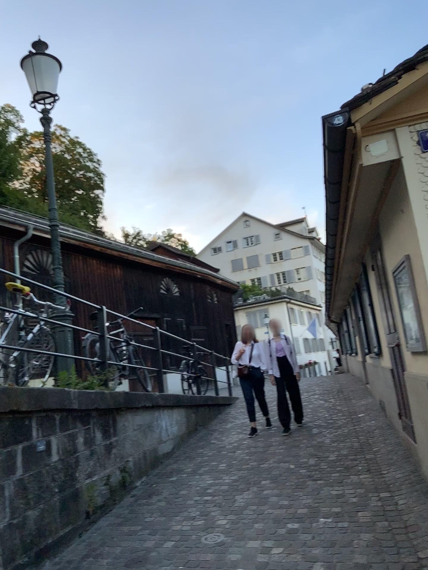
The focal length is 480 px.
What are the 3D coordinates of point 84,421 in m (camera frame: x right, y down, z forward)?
(-1.21, 1.34, 4.49)

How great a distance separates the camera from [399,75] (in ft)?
10.1

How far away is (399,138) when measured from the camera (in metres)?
3.31

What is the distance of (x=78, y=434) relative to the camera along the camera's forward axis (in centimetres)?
435

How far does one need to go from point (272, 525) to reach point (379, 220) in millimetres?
2740

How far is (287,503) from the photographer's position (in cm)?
420

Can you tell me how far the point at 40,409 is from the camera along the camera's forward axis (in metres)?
3.78

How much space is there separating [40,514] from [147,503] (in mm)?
1265

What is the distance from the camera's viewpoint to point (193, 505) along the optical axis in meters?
4.43

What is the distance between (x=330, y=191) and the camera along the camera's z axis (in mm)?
4281

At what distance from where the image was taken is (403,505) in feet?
12.6

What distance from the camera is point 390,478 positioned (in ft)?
14.6

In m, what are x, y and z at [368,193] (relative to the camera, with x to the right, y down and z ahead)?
(1.26, -0.70, 3.89)

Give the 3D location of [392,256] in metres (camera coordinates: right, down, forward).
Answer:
(1.51, -0.19, 4.01)
